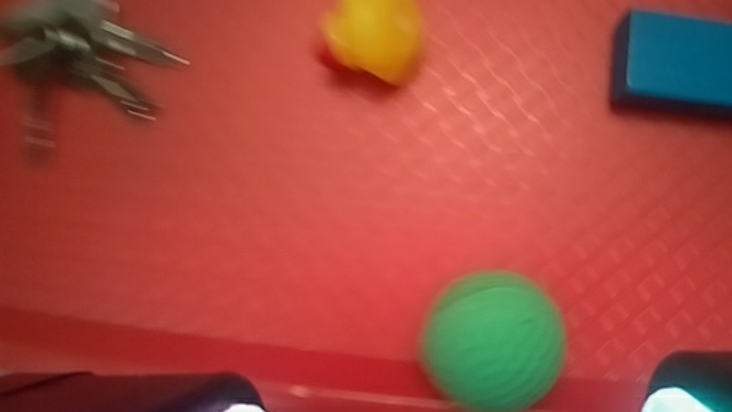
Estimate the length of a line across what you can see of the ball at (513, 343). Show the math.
Actual size ≈ 4.3 cm
Edge pixels: (422, 343), (565, 343)
Size in pixels = 565 - 422 = 143 px
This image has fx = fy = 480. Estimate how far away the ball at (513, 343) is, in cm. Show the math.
Depth = focal length · actual size / size in pixels = 480 · 4.3 / 143 = 14.4 cm
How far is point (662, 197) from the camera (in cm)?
17.3
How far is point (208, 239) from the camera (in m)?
0.16
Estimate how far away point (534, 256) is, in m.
0.17
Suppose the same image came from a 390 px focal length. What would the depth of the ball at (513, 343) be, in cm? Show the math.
Depth = focal length · actual size / size in pixels = 390 · 4.3 / 143 = 11.7 cm
